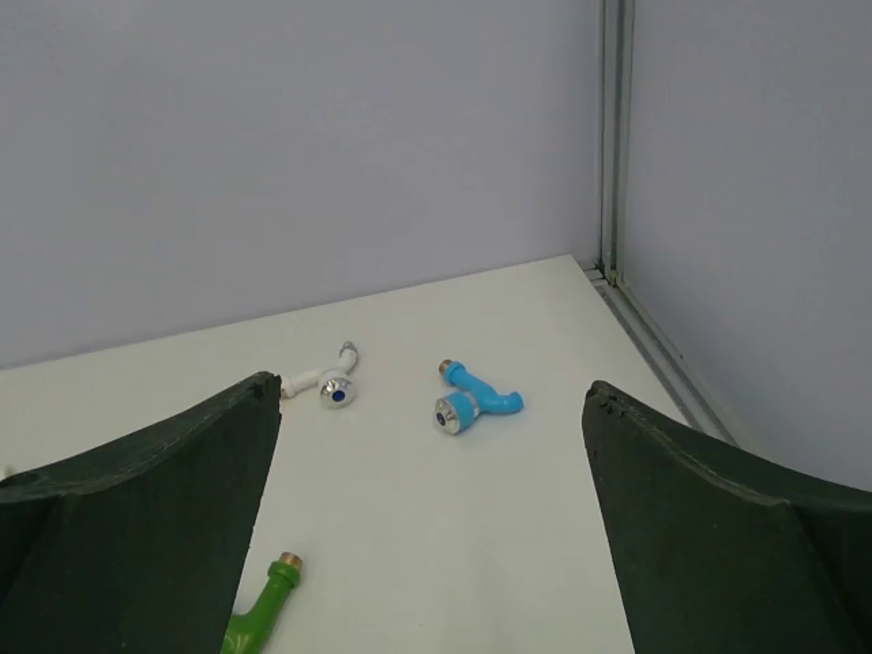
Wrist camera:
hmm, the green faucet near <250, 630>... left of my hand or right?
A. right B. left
B
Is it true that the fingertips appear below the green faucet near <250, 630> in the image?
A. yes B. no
B
